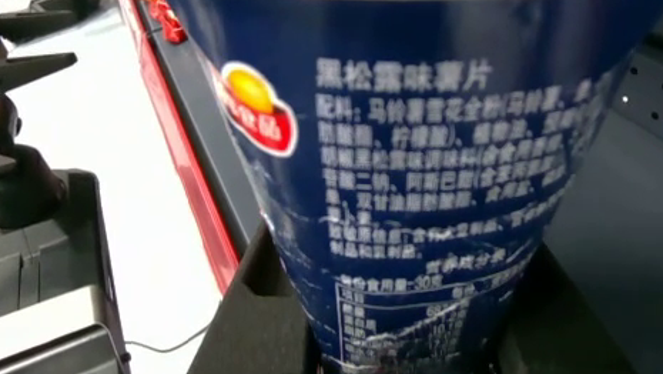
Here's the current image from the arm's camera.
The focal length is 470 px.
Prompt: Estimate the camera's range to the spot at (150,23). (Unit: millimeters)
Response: The depth is 554 mm.

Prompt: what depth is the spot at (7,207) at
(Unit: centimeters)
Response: Close to 52.0 cm.

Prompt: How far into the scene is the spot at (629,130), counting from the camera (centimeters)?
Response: 33.0 cm.

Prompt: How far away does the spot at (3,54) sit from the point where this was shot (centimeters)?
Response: Close to 46.9 cm.

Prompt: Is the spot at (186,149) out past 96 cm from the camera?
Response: No.

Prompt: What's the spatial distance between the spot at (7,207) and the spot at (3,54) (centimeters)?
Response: Best guess: 16.6 cm.

